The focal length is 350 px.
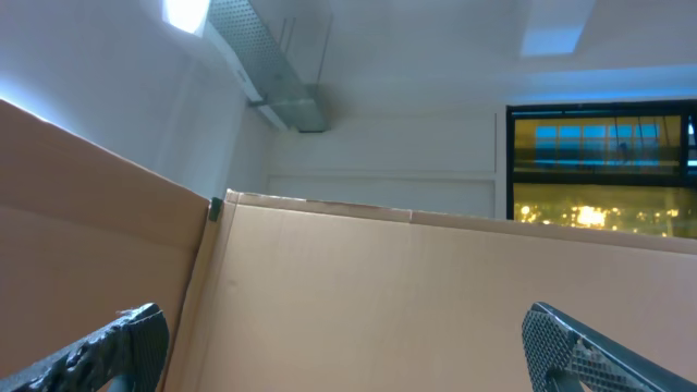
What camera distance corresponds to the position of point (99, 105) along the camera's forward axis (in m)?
2.145

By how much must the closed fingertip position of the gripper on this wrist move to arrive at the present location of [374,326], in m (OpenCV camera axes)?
(0.058, 0.264, 0.719)

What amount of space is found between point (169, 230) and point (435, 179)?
2.128m

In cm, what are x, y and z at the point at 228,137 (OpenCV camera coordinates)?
(-90.6, -44.2, 263.9)

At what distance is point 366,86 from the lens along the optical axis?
273.3 centimetres

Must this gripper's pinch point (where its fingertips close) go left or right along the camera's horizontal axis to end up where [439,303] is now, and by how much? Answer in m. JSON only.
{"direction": "right", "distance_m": 0.205}

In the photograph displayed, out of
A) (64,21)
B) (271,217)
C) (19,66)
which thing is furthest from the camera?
(64,21)

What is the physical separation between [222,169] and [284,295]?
75.44 inches

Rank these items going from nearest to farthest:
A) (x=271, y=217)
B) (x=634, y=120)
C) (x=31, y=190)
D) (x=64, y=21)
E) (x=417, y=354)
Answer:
1. (x=31, y=190)
2. (x=417, y=354)
3. (x=271, y=217)
4. (x=64, y=21)
5. (x=634, y=120)

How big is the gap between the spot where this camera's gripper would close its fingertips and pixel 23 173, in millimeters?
662

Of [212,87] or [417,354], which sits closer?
[417,354]

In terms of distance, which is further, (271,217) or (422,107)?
(422,107)

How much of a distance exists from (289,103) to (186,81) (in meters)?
0.826

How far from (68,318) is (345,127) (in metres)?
2.515

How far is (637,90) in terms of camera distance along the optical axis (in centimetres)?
238.4

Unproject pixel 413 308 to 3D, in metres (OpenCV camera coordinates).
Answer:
(0.146, 0.256, 0.807)

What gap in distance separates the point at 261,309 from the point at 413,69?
2.214 m

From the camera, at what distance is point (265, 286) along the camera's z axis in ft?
2.945

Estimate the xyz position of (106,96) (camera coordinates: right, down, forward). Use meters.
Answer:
(-1.511, -0.625, 2.174)

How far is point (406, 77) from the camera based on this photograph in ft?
8.609

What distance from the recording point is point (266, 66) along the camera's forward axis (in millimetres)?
2289

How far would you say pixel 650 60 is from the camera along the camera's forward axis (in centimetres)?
219.1

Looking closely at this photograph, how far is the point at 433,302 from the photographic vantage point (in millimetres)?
801

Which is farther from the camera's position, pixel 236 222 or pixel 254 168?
pixel 254 168

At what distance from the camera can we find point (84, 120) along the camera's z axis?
2069 mm

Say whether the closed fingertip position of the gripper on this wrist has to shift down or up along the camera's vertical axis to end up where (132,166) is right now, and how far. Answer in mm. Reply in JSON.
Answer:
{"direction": "up", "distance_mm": 95}

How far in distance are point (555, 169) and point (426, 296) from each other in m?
2.191
